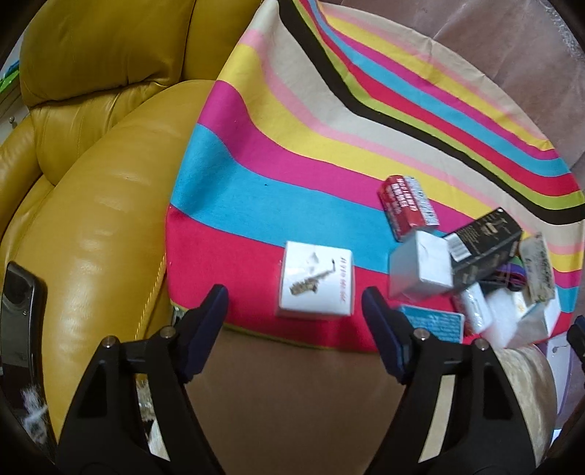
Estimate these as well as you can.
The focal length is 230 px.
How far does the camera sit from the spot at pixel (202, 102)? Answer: Close to 213 mm.
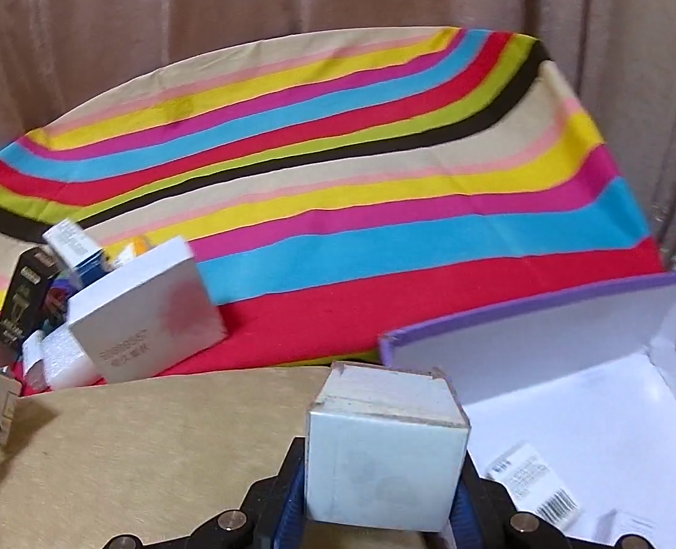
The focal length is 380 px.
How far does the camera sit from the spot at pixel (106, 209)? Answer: Close to 477 mm.
